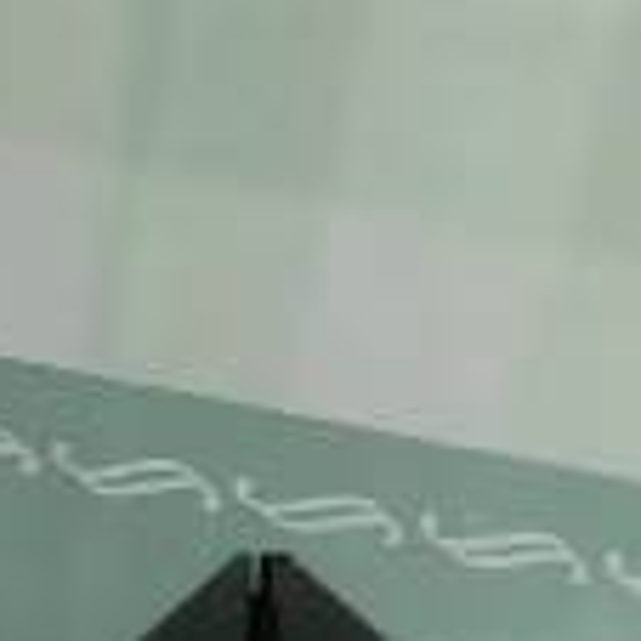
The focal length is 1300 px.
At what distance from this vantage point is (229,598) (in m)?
0.174

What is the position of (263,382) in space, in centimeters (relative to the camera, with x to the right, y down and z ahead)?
(-1.1, 1.2, 24.9)

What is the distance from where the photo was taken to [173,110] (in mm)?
229

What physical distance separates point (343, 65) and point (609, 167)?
50 millimetres

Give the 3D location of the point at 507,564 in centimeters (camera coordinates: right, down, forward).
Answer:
(3.7, 4.9, 26.2)

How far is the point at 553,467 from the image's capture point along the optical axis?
253 millimetres

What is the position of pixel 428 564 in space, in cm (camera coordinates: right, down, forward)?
(2.2, 4.9, 26.3)

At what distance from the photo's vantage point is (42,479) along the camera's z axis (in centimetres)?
25.9

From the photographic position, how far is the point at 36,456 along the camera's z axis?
25.7cm

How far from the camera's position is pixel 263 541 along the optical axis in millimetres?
262

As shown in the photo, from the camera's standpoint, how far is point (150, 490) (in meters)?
0.259

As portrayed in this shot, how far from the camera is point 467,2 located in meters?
0.221

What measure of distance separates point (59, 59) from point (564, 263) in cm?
9.7

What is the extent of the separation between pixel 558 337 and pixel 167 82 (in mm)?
85

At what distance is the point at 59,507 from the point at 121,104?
0.279 ft

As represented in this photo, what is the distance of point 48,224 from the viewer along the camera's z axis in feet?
0.782

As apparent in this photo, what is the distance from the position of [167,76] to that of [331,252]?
0.142 feet
